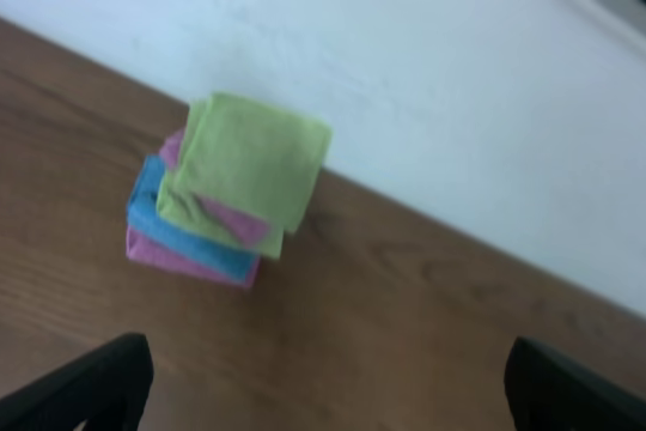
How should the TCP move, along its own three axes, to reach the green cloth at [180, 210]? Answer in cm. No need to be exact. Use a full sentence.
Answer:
Using the gripper's own axes, the move from the fingertips to the green cloth at [180, 210] is 15 cm to the left, 10 cm down and 30 cm forward.
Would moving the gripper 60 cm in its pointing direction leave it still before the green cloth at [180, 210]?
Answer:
No.
